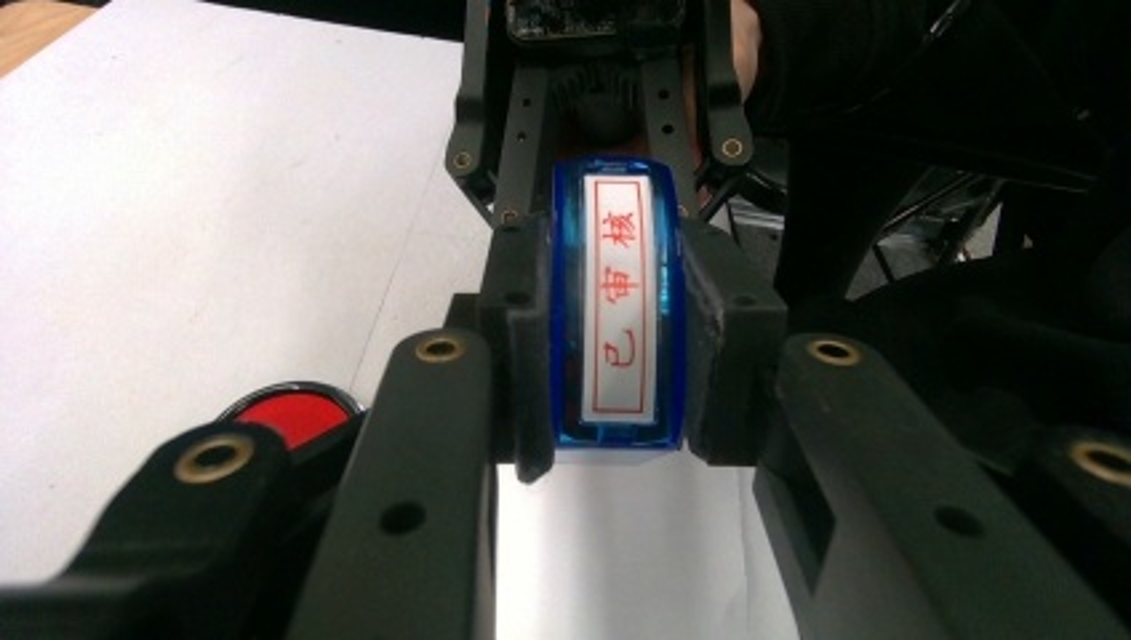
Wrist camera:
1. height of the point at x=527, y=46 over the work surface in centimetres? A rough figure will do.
16 cm
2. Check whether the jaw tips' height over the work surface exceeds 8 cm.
Yes
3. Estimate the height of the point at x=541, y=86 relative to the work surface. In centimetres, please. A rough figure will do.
15 cm
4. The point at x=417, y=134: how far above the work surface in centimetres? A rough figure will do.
0 cm
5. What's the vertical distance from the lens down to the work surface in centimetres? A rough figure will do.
24 cm
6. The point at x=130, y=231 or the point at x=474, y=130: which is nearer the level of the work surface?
The point at x=130, y=231
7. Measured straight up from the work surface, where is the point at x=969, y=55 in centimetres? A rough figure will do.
11 cm
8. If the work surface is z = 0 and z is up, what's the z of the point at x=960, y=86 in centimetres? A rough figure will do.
10 cm
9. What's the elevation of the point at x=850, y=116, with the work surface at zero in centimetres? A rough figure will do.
7 cm
